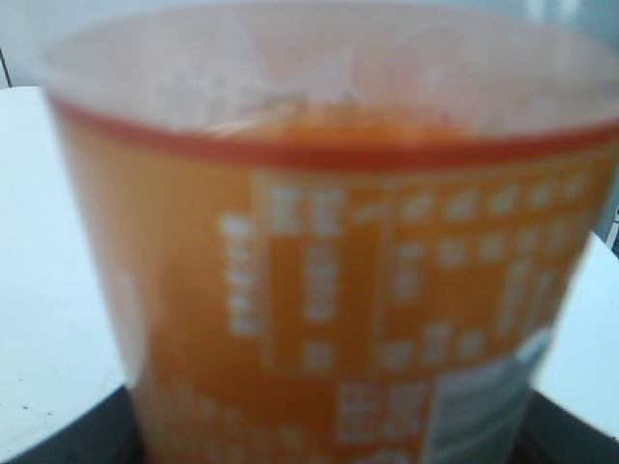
1. So how far away from us is the point at x=83, y=322 in this picture? (in millimetres)
198 mm
2. So how far away from us is the point at x=105, y=350 in this picture? (in millimetres)
188 mm
3. So how far away from us is the point at x=3, y=232 in this picture? (in millimetres)
233 mm
